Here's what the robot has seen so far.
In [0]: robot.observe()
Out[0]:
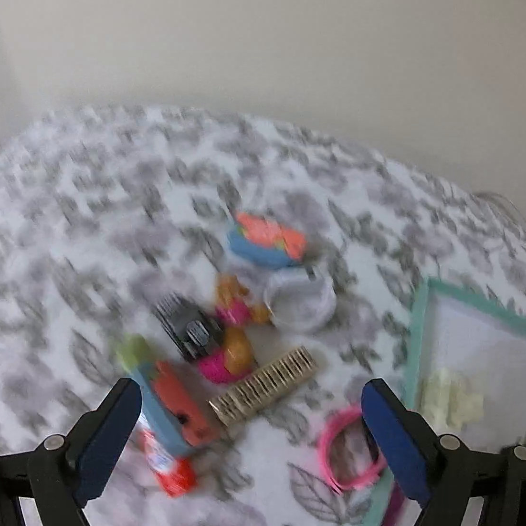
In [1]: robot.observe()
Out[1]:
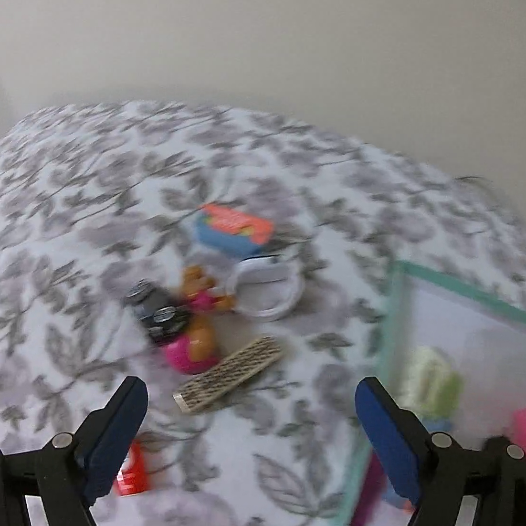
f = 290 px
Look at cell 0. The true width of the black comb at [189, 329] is 3 centimetres.
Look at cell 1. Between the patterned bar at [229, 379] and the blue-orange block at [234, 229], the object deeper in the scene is the blue-orange block.
